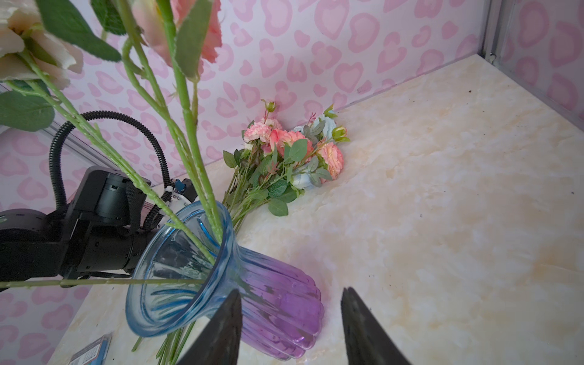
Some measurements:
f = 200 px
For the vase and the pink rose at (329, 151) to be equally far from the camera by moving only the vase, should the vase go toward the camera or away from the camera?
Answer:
Away from the camera.
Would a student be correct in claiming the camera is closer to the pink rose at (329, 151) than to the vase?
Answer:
No.
